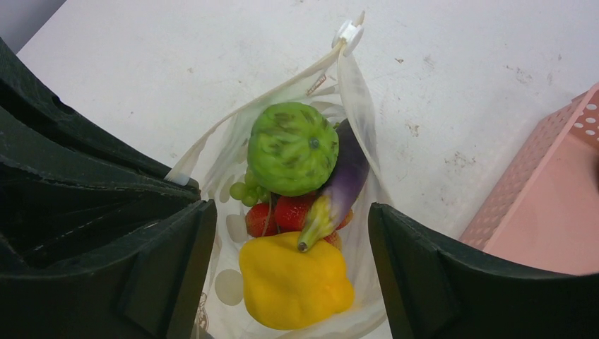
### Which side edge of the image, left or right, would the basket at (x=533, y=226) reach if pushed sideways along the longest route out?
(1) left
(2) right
1

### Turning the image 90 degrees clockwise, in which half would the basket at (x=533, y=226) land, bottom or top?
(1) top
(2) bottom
2

